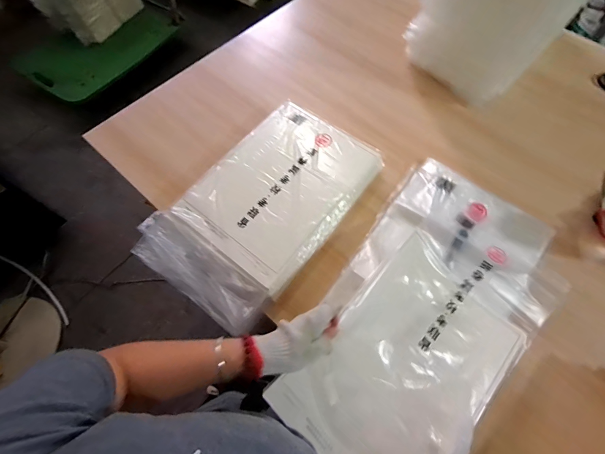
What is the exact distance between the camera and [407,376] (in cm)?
49.6

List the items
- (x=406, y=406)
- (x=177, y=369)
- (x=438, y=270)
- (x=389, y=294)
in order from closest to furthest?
(x=177, y=369) → (x=406, y=406) → (x=389, y=294) → (x=438, y=270)

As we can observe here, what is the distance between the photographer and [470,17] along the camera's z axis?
710mm

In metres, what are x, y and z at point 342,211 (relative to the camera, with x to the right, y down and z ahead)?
(0.085, -0.033, 0.682)

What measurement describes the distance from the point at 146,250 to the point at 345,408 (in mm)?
447

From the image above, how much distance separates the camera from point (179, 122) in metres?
0.831

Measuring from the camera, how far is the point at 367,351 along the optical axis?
506 mm

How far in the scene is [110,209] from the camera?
1669 millimetres

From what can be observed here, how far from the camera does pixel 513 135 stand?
0.894m

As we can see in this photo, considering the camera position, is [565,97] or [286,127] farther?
[565,97]

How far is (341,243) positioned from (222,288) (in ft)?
0.813

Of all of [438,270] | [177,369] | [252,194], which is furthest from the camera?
[252,194]

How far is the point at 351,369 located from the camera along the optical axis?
1.655 feet

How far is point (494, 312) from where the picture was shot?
592mm

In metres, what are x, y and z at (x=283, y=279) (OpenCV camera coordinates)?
(-0.035, 0.097, 0.624)

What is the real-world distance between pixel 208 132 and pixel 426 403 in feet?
2.389

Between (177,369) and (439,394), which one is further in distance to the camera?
(439,394)

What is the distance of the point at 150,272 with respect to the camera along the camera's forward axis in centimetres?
149.8

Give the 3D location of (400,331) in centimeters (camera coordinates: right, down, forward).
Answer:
(15.6, 16.4, 52.5)

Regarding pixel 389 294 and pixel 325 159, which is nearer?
pixel 389 294

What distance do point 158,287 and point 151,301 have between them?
0.202 ft

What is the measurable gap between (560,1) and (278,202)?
0.672 meters

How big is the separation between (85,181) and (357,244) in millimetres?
1568
